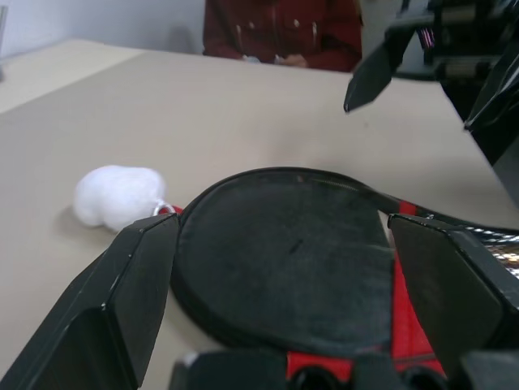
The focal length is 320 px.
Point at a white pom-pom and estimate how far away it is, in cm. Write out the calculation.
Pixel: (116, 195)
Opposite edges: (75, 195), (162, 202)
Size in pixels = √((162 − 75)² + (202 − 195)²) = 87 px
Physical size ≈ 6.3 cm
Depth = focal length × physical size / size in pixels = 320 × 6.3 / 87 = 23.2 cm
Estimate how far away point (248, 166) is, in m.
0.327
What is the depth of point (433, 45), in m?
0.206
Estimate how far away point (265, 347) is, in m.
0.168
